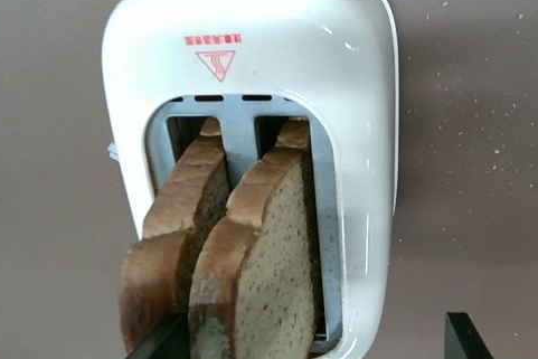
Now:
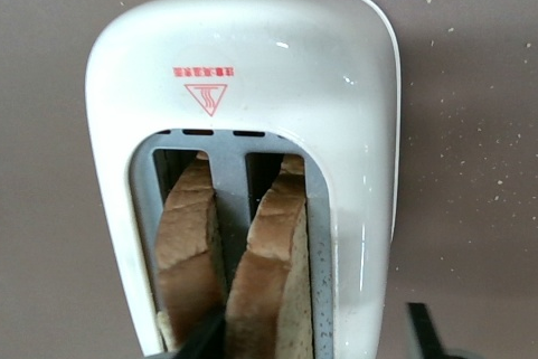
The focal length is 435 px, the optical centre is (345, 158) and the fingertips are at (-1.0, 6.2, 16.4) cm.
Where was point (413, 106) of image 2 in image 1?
[411, 80]
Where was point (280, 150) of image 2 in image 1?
[286, 112]
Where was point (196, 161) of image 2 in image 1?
[206, 128]
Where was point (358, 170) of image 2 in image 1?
[360, 128]
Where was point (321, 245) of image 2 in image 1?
[327, 201]
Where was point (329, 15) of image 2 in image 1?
out of view
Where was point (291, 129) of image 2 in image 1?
[296, 91]
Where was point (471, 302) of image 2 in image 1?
[473, 270]
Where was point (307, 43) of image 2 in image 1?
[308, 9]
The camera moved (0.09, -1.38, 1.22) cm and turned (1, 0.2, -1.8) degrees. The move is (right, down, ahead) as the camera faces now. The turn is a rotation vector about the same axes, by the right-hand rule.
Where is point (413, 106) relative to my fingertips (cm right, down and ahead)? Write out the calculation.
Match in image 1: (411, 80)
Lens distortion: small
Without the rotation = (411, 80) rotated by (-1, -0.2, 1.8) degrees = (412, 90)
Disparity in y = 90 - 106 = -16 px
Pixels from centre = 90 - 158 = -68 px
Depth = (focal length * move down - pixels from centre * move ahead) / disparity = (435 * (-1.38) - (-68) * 1.22) / (-16) = (-600.3 - (-82.96)) / (-16) = -517.34 / (-16) = 32.3 cm
Right of the camera = (x - centre x) * depth / focal length = (413 - 345) * 32.3 / 435 = 5.0 cm
Down from the camera = (y - centre y) * depth / focal length = (106 - 158) * 32.3 / 435 = -3.9 cm
From the fingertips = (right, down, depth) - fingertips = (5.0, -3.9, 32.3) - (-1.0, 6.2, 16.4) = (6.0, -10.1, 15.9) cm
Between the fingers? no
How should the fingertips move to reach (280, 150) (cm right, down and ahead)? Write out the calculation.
Match in image 1: (286, 112)
Lens distortion: small
Without the rotation = (286, 112) rotated by (-1, -0.2, 1.8) degrees = (286, 118)
Disparity in y = 118 - 150 = -32 px
Pixels from centre = 118 - 158 = -40 px
Depth = (focal length * move down - pixels from centre * move ahead) / disparity = (435 * (-1.38) - (-40) * 1.22) / (-32) = (-600.3 - (-48.8)) / (-32) = -551.5 / (-32) = 17.2 cm
Right of the camera = (x - centre x) * depth / focal length = (280 - 345) * 17.2 / 435 = -2.6 cm
Down from the camera = (y - centre y) * depth / focal length = (150 - 158) * 17.2 / 435 = -0.3 cm
From the fingertips = (right, down, depth) - fingertips = (-2.6, -0.3, 17.2) - (-1.0, 6.2, 16.4) = (-1.6, -6.5, 0.8) cm
Between the fingers? no
